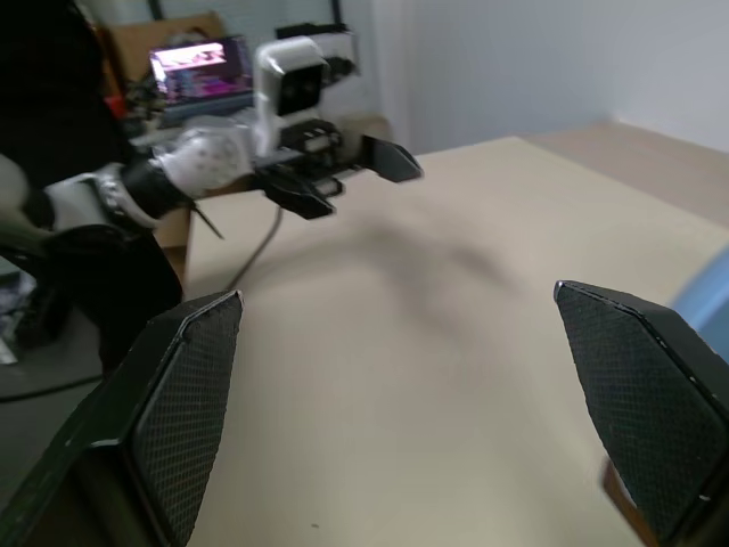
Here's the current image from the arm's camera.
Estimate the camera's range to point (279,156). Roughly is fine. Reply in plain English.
Point (279,156) has a depth from the camera of 0.33m.

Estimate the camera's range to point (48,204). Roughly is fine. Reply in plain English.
Point (48,204) has a depth from the camera of 0.37m.

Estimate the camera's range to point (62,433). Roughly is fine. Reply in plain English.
Point (62,433) has a depth from the camera of 0.06m.

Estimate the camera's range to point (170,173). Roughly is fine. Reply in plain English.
Point (170,173) has a depth from the camera of 0.39m.

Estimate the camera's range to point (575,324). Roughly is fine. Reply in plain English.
Point (575,324) has a depth from the camera of 0.10m.

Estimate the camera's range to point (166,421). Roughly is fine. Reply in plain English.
Point (166,421) has a depth from the camera of 0.06m.

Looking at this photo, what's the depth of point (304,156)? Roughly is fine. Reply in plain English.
The z-distance from the camera to point (304,156) is 0.34m.

